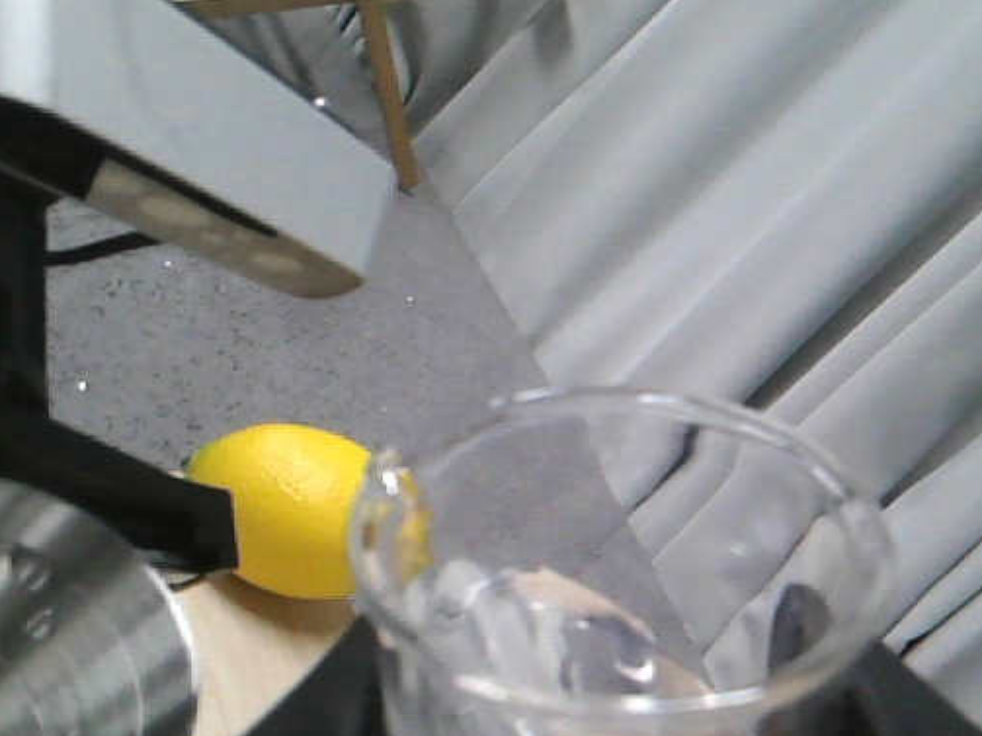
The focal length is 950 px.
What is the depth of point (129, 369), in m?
0.451
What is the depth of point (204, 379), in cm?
48.6
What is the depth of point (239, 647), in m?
0.358
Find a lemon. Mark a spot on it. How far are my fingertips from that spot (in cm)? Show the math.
Where the fingertips would meet: pixel (618, 656), depth: about 11.7 cm
Lemon: pixel (289, 477), depth: about 36.2 cm
Ahead = object depth - fingertip depth = 36.2 - 11.7 = 24.5 cm
Right of the fingertips: about -12.2 cm
Down from the fingertips: about -0.1 cm
Straight-line distance = sqrt(ahead^2 + right^2 + down^2) = sqrt(24.5^2 + (-12.2)^2 + (-0.1)^2) = 27.4 cm
